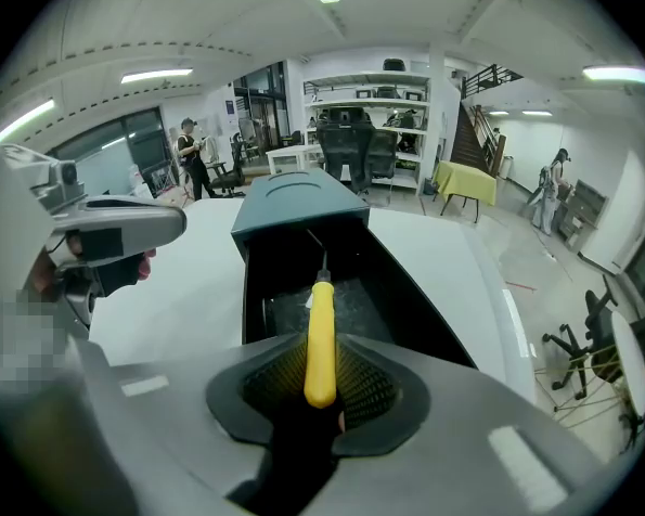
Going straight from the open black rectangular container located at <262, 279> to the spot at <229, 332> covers 0.066 metres.
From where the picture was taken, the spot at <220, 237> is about 0.272 metres away.
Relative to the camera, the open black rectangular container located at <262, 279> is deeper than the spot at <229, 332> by 0.031 metres.
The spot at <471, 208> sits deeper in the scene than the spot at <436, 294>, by 1.862 metres.
